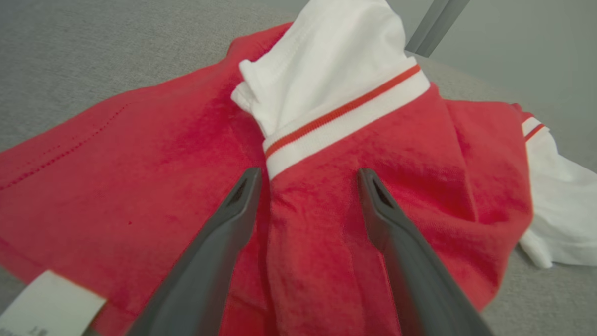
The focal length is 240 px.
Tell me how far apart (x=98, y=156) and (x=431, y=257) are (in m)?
0.149

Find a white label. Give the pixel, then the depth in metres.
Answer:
(40,310), 0.085 metres

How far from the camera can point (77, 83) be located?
0.459 feet

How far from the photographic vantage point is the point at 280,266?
0.095m

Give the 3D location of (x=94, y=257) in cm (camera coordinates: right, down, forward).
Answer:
(-8.4, 3.7, 9.7)

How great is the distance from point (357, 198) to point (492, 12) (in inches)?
26.30

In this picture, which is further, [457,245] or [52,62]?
[52,62]

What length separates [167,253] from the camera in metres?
0.101

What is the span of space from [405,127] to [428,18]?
58.4 centimetres

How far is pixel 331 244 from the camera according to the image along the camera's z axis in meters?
0.098

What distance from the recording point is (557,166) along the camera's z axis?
18.2 cm

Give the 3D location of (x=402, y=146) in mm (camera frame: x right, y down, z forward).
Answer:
(45, -10, 106)

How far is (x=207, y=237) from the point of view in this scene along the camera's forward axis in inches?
2.76

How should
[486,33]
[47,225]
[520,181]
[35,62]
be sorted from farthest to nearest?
[486,33], [35,62], [520,181], [47,225]

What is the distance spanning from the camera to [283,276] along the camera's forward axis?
9.3 cm

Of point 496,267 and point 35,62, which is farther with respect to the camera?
point 35,62

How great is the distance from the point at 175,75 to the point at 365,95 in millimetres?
130

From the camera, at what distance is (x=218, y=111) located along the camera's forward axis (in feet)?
0.448
